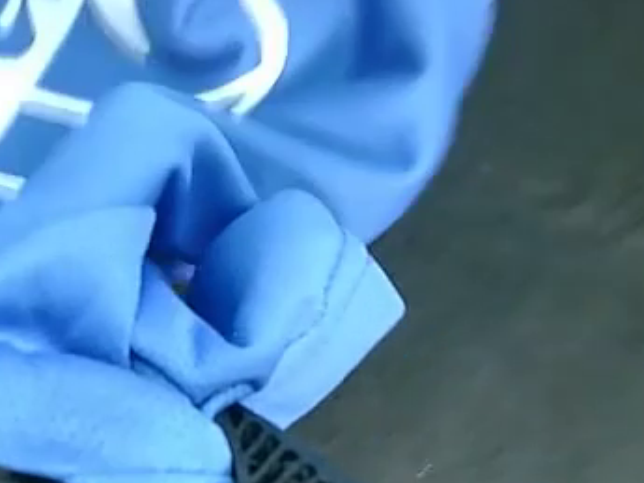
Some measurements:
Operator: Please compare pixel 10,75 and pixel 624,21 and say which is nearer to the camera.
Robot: pixel 10,75
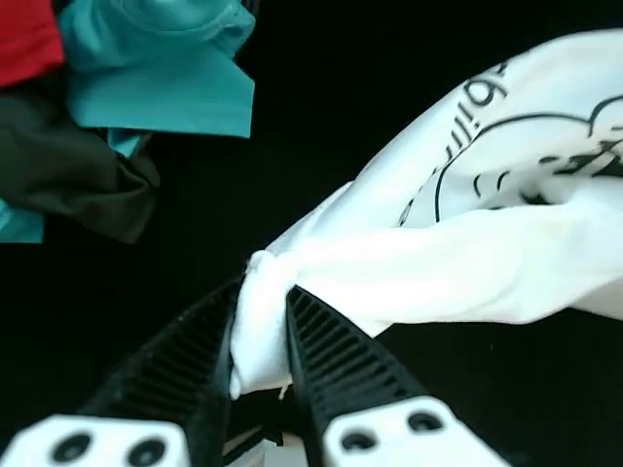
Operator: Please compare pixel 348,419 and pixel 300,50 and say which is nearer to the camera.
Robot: pixel 348,419
